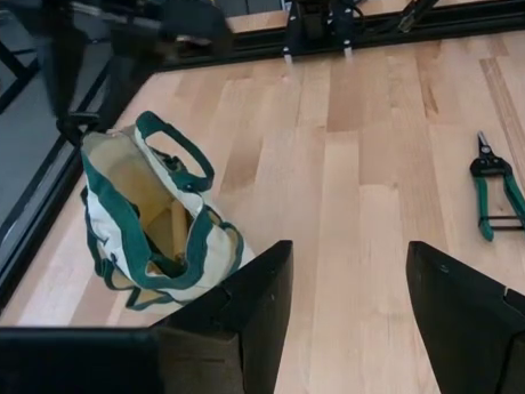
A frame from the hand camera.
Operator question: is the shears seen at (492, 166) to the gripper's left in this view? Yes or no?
no
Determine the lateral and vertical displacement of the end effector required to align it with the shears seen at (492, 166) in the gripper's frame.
right 20.2 cm, down 6.6 cm
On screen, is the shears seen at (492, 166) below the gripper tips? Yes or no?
no
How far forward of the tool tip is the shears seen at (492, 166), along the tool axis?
33.0 cm
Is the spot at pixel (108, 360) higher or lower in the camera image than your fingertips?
lower
